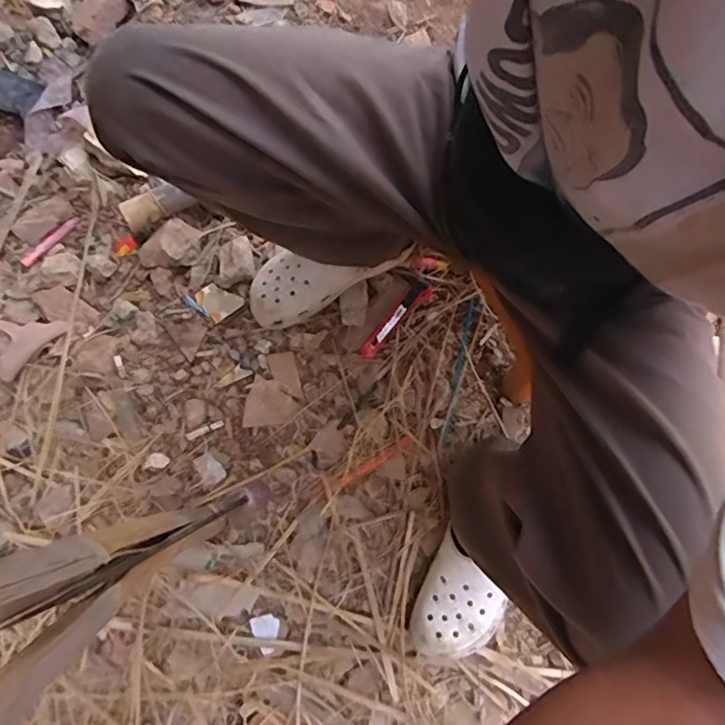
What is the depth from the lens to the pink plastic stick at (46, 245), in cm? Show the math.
Edge pixels: (22, 267), (78, 217)
Real span across the view ≈ 11.2 cm
Span in pixels = sqrt((78 - 22)^2 + (267 - 217)^2) = 75 px
Focal length ≈ 570 px
Depth = focal length * real span / span in pixels = 570 * 11.2 / 75 = 85.1 cm
